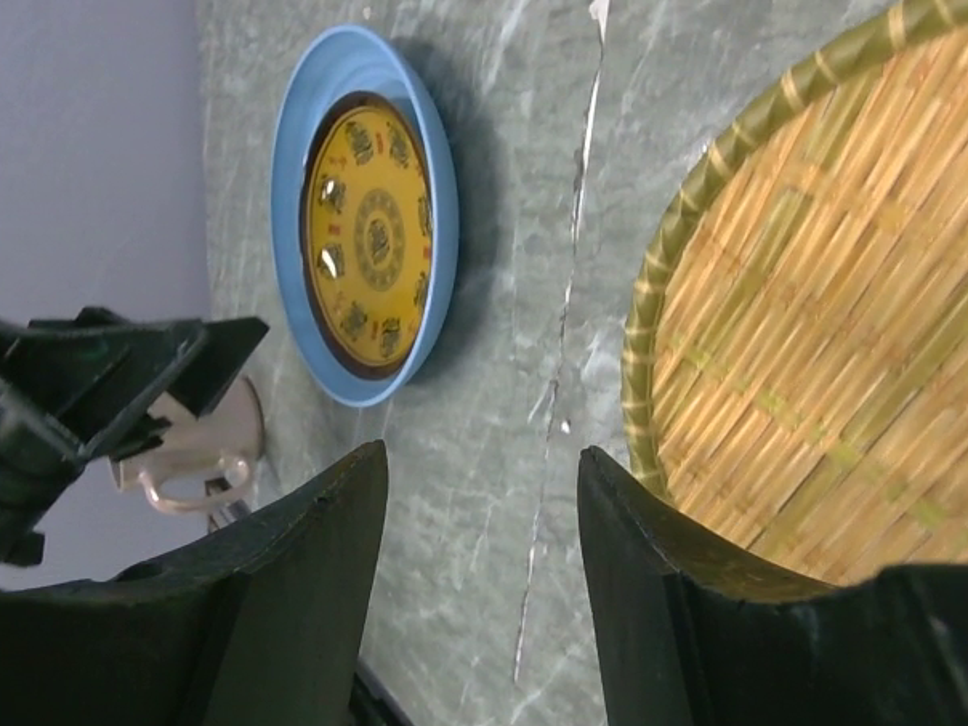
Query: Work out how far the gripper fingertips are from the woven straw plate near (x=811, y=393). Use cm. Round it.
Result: 9 cm.
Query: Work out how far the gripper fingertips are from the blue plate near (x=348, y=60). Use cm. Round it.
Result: 28 cm.
